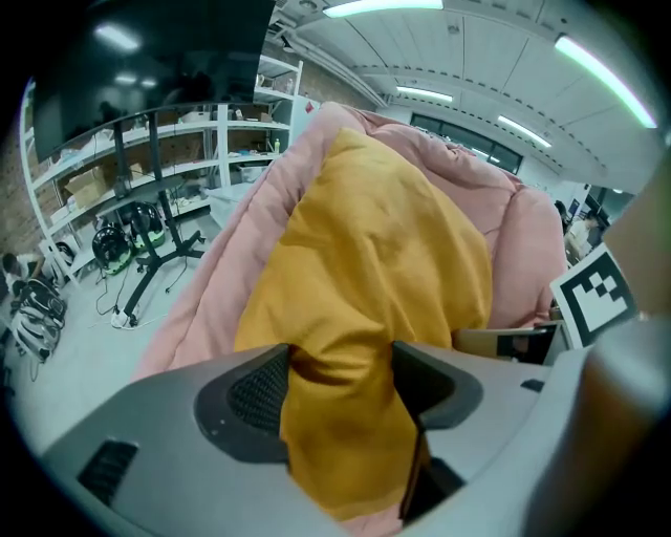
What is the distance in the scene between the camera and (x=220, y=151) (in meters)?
1.223

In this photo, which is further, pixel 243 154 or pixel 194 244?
pixel 243 154

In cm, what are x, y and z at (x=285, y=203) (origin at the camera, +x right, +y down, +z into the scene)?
(-7.1, -8.7, 19.9)

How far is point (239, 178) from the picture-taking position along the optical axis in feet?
5.447

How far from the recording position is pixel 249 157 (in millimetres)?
1539

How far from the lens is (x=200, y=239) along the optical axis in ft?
3.555

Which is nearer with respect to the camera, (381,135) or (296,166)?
(296,166)

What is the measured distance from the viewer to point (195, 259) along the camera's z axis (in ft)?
3.108

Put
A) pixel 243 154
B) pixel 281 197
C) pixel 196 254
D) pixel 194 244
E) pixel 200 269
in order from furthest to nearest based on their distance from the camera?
1. pixel 243 154
2. pixel 194 244
3. pixel 196 254
4. pixel 281 197
5. pixel 200 269

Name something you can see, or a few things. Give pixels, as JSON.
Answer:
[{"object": "pillow", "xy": [356, 253]}]

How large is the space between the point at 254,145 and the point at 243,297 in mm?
2859

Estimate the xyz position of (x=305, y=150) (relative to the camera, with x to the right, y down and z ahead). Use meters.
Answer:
(-0.054, -0.192, 0.220)

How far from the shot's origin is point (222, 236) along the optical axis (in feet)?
0.561

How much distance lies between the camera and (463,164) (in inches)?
9.61

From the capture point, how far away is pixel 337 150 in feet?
0.591

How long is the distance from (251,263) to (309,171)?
158 mm

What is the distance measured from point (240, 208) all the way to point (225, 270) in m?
0.093

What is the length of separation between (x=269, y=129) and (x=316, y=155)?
2.692 meters
